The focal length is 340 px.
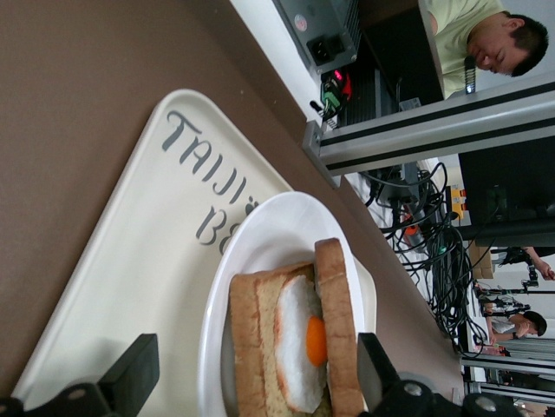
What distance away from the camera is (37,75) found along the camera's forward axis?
5.76 inches

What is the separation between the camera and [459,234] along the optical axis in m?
0.867

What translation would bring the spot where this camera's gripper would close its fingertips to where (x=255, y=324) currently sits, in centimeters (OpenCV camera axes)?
(-0.4, 0.1, 2.6)

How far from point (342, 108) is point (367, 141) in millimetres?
136

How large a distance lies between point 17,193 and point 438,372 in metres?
0.965

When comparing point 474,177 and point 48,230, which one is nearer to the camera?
point 48,230

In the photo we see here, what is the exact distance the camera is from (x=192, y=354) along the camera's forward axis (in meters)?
0.194

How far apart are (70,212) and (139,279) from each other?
0.046m

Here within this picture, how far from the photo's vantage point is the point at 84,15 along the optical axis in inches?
6.66

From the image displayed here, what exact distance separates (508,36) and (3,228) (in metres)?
1.666

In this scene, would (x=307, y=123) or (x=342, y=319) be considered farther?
(x=307, y=123)

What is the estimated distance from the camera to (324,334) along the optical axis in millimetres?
227

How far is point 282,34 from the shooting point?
36.1cm

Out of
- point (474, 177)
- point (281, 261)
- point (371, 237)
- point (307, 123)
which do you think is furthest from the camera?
point (474, 177)

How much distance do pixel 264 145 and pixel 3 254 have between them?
0.207 meters

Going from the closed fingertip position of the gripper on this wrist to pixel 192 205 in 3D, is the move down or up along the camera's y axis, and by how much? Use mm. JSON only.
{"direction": "up", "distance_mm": 67}

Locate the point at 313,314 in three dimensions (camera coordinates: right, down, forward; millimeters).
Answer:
(24, 73, 240)

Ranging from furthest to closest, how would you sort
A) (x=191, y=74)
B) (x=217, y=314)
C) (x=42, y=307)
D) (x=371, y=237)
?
(x=371, y=237), (x=191, y=74), (x=217, y=314), (x=42, y=307)

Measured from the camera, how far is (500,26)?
4.267ft

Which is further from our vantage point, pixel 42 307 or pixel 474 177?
pixel 474 177

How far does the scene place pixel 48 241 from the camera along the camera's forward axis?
5.55 inches

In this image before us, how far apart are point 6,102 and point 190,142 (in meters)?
0.098

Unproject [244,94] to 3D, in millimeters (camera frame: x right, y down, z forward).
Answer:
(-30, -99, 282)

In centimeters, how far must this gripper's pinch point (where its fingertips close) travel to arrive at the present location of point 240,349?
3.5

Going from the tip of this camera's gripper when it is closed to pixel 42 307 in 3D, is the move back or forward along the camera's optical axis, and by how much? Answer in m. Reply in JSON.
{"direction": "back", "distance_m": 0.028}

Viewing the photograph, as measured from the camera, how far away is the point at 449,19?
4.321 feet

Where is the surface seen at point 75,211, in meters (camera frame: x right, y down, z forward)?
(-0.093, 0.000, 0.152)
